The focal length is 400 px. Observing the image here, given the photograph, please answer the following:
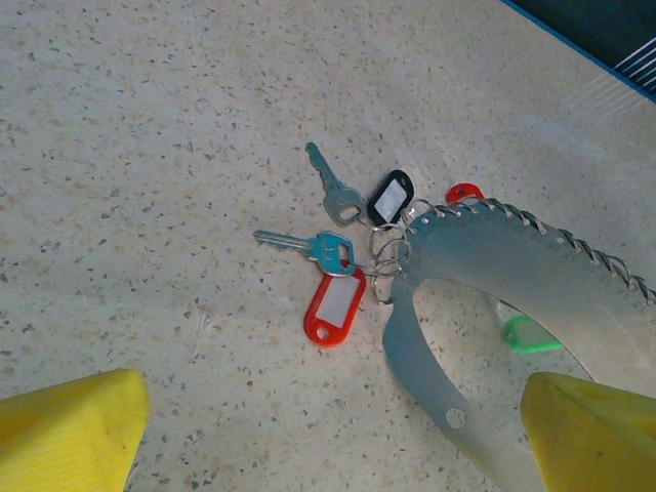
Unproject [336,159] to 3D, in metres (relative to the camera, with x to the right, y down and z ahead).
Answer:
(0.005, -0.051, 0.236)

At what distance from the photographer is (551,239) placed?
20.4 centimetres

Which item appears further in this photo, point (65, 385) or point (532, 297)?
point (532, 297)

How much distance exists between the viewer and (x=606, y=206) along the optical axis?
1.255ft

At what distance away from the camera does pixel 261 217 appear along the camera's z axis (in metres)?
0.197

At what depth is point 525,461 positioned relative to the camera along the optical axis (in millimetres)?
180

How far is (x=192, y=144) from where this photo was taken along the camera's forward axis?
0.636 ft

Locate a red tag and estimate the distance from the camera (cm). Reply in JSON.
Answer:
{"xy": [334, 308], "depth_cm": 19.8}

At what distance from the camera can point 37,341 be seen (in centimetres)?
13.7

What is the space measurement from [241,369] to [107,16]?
0.606 ft

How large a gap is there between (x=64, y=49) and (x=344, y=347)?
190 mm

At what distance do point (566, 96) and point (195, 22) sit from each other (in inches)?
15.75

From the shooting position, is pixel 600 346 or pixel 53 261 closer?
pixel 53 261

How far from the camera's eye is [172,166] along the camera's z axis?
0.185 metres

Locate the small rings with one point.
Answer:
(382,251)

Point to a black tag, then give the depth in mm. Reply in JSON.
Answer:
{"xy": [390, 197], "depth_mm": 243}

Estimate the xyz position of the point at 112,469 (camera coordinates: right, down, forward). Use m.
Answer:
(-0.045, 0.046, 0.082)

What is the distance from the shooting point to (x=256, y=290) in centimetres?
18.2

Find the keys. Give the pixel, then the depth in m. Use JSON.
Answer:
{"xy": [333, 249], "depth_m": 0.207}

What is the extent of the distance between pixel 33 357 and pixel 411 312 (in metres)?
0.164

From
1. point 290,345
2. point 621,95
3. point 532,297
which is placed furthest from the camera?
point 621,95
